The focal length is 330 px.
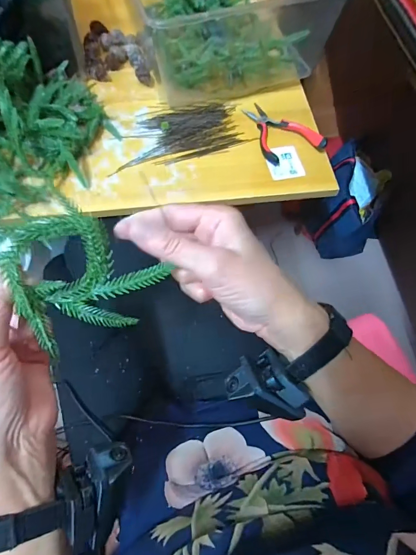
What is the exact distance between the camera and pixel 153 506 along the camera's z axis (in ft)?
0.941

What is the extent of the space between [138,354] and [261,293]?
29.7 centimetres

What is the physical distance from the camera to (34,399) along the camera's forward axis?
218 mm

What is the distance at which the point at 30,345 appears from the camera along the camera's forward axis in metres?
0.242

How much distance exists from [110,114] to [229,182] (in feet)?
0.740

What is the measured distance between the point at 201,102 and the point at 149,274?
1.338 feet

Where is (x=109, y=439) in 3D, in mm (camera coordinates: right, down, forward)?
(-119, 196, 399)

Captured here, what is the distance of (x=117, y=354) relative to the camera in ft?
1.504

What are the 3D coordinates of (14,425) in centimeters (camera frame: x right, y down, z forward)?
(-11.6, 8.9, 19.9)

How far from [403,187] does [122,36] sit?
0.755 metres

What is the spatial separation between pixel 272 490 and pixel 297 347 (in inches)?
4.52

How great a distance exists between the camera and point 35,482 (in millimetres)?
209

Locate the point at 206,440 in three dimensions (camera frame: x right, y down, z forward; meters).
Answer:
(-0.001, 0.151, 0.307)

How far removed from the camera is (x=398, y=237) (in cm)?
92.2

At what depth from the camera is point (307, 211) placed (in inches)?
39.11

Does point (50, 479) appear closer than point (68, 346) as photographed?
Yes

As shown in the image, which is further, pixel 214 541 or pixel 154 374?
pixel 154 374

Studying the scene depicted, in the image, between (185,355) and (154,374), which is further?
(154,374)

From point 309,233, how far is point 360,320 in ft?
2.112

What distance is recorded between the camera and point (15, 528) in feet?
0.655

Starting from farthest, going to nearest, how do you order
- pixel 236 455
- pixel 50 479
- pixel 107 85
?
pixel 107 85
pixel 236 455
pixel 50 479

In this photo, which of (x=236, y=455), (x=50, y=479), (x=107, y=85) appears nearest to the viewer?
(x=50, y=479)

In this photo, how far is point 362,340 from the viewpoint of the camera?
1.335 feet
